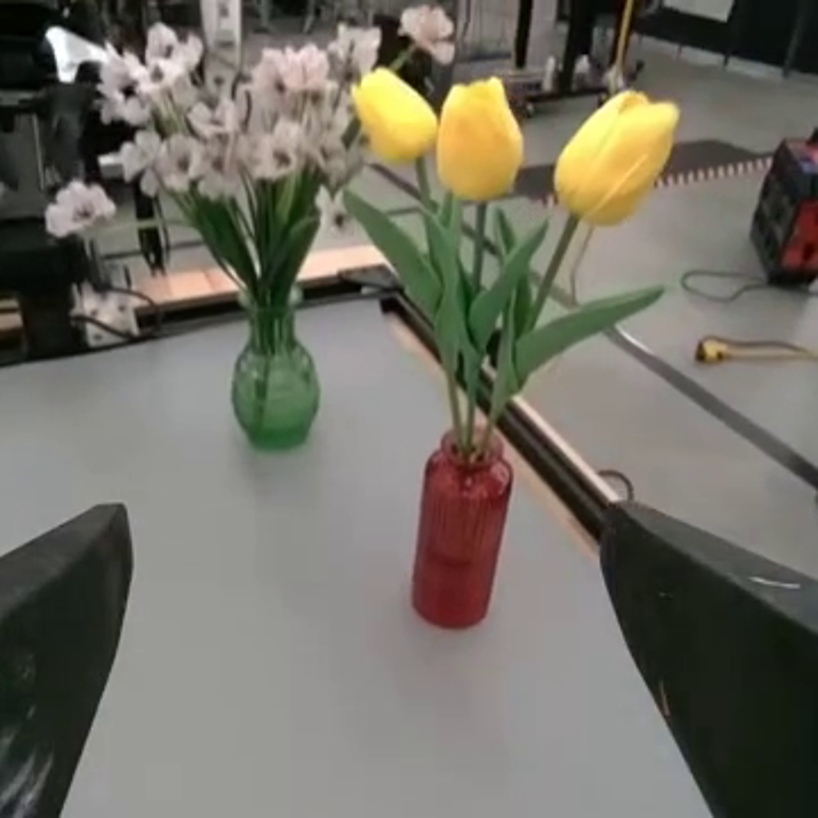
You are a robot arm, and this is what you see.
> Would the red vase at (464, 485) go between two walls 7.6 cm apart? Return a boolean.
True
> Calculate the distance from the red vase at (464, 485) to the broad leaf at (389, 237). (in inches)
5.8 in.
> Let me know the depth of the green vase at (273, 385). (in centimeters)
59.1 cm.
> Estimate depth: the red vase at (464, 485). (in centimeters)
41.8 cm.
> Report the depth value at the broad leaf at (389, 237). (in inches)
14.6 in.
